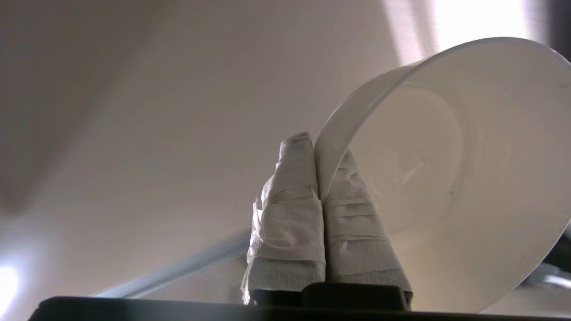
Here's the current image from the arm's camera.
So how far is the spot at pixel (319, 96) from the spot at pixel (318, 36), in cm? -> 9.2 cm
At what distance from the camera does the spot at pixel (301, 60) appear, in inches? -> 16.5 in
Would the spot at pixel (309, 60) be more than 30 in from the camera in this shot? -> No
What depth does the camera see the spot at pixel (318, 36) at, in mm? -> 398 mm
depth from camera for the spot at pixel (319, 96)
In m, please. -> 0.458 m
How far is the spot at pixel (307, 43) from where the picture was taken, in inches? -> 15.9 in
